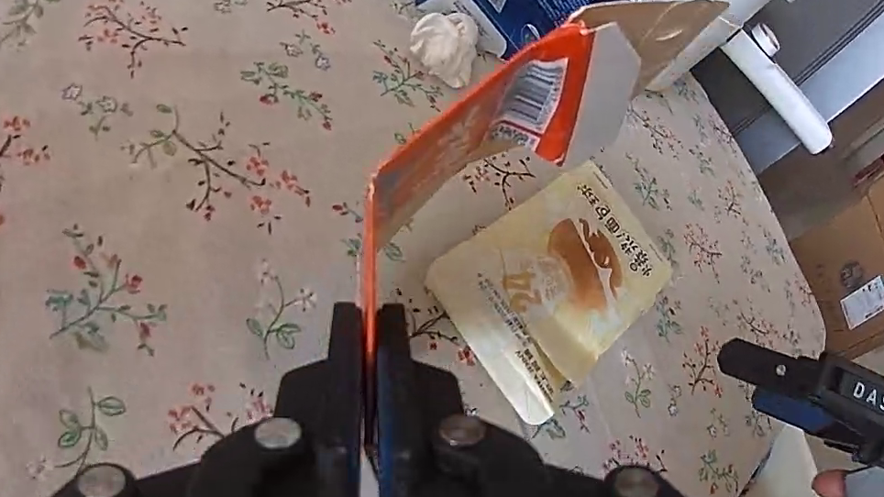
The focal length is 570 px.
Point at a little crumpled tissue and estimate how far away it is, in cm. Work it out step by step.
Location: (445, 40)
Edges: (440, 80), (446, 14)
Size in pixels = √((446 − 440)² + (80 − 14)²) = 66 px
Physical size ≈ 4.0 cm
Distance from the camera = focal length × physical size / size in pixels = 570 × 4.0 / 66 = 34.5 cm
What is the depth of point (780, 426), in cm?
33.2
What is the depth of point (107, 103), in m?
0.23
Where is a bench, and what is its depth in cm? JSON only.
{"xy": [26, 171], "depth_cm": 19.9}
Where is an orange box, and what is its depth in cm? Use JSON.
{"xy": [484, 126], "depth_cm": 15.3}
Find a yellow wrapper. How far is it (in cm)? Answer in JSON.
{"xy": [553, 281], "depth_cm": 27.5}
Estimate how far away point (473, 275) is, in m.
0.26
